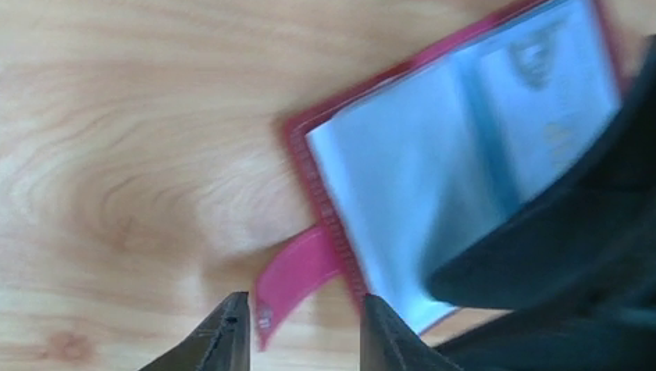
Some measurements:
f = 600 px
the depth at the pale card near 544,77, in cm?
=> 25.1 centimetres
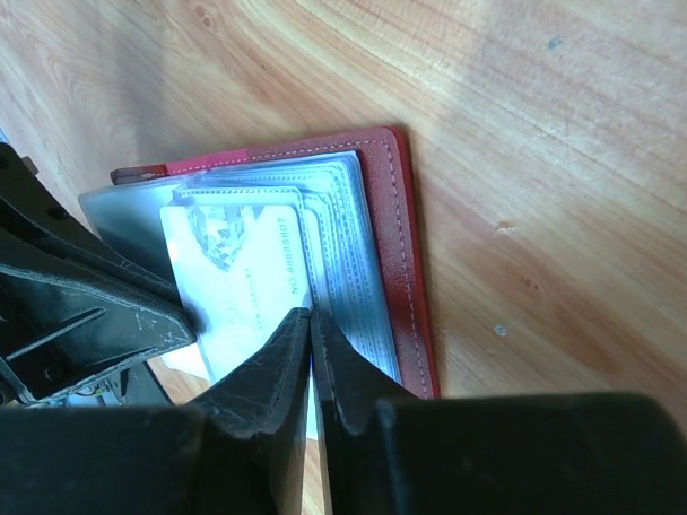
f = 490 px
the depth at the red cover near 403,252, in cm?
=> 13.1 centimetres
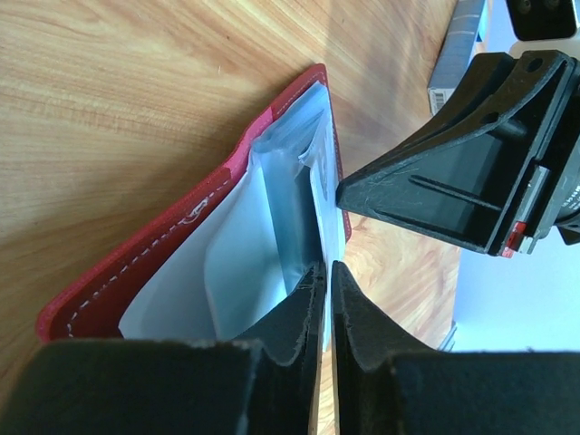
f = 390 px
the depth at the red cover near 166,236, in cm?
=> 11.2 centimetres
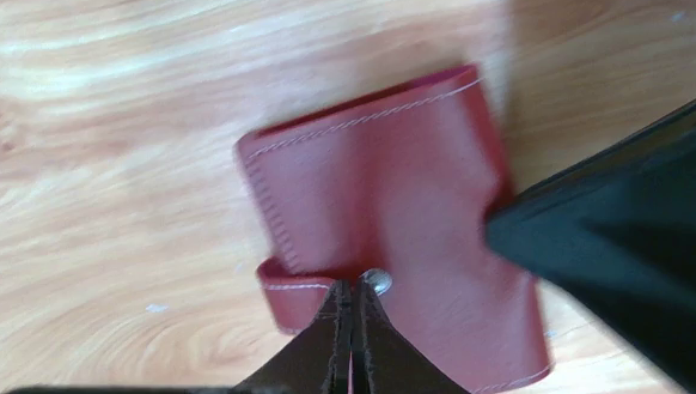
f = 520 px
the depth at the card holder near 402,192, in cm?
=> 15.3 centimetres
